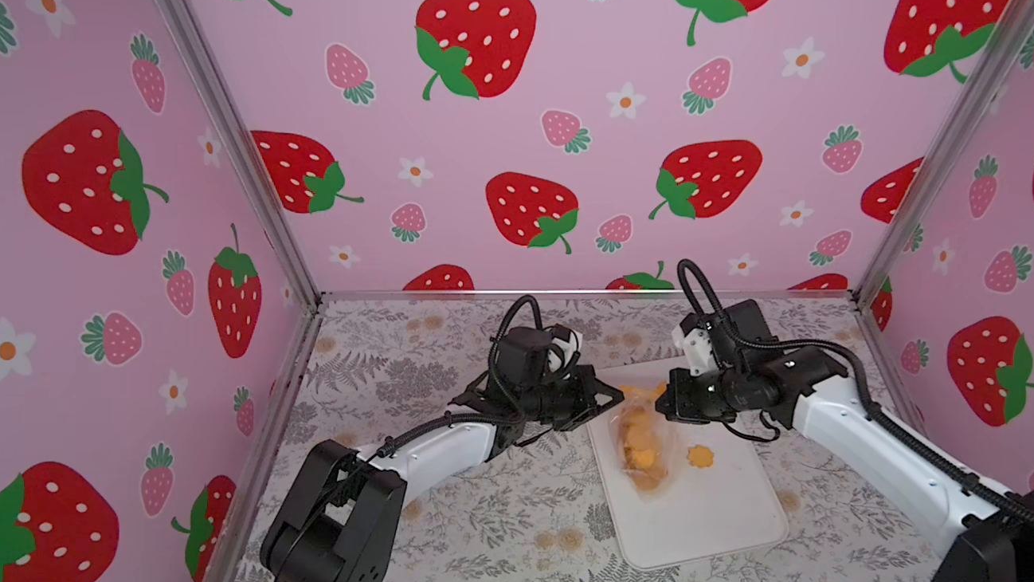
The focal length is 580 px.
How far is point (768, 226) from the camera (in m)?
1.156
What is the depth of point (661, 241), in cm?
117.4
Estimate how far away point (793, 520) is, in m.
0.924
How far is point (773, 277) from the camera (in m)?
1.265
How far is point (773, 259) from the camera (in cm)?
122.0
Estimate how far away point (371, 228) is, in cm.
114.4
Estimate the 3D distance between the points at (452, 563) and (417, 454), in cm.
39.9
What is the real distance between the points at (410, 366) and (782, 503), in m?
0.708
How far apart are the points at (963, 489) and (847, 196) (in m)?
0.779
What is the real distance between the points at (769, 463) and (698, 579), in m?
0.244
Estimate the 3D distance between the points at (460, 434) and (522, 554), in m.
0.353
